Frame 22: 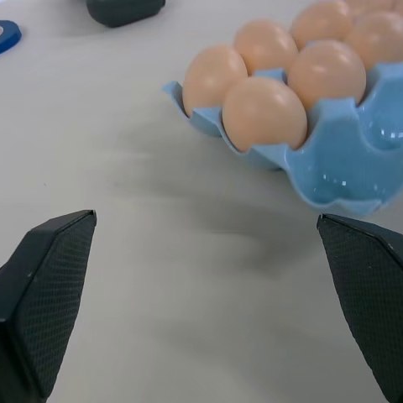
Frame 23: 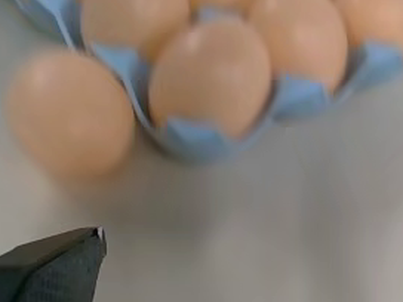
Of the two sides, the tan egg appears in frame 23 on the left.
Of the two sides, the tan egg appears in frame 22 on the right.
